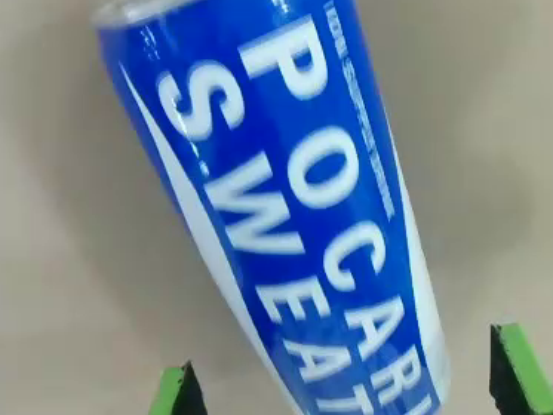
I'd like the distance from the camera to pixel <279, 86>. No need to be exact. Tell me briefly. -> Approximately 9 cm.
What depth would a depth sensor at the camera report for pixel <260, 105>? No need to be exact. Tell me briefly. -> Maybe 9 cm.
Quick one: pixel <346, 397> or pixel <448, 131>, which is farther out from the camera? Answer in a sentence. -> Pixel <448, 131> is the more distant one.
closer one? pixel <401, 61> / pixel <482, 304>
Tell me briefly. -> pixel <401, 61>
